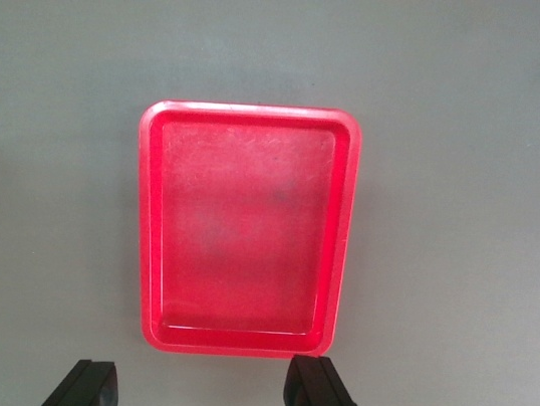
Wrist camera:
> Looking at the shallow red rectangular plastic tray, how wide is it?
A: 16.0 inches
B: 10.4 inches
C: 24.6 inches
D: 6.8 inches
B
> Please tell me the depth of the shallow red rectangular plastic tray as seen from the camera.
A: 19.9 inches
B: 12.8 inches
A
